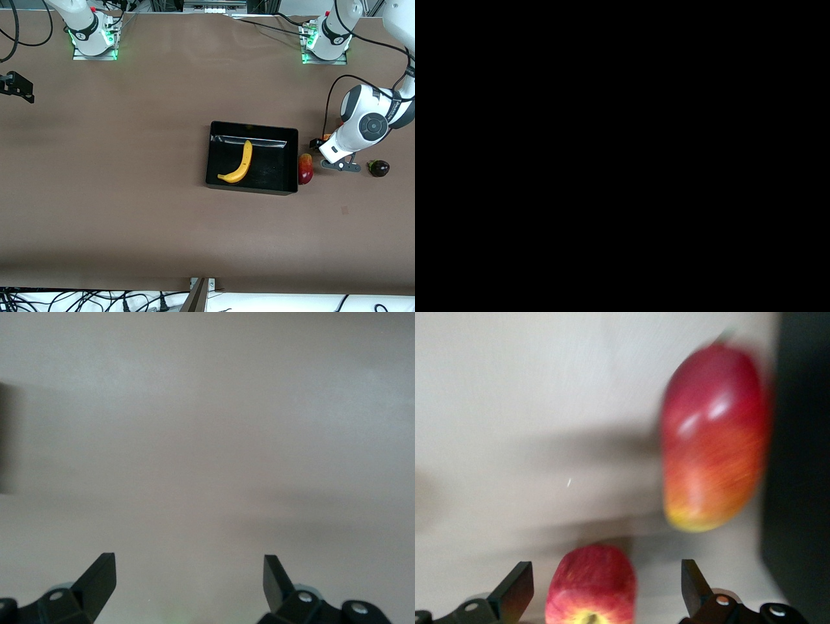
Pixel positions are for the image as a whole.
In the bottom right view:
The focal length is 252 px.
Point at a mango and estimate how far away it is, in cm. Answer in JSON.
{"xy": [714, 439], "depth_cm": 13.3}
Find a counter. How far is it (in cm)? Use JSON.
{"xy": [512, 410], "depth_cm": 18.4}
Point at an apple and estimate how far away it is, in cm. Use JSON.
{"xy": [590, 586], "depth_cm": 16.1}
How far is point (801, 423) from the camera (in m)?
0.141
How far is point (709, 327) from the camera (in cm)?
16.7
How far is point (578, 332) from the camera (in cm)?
16.8
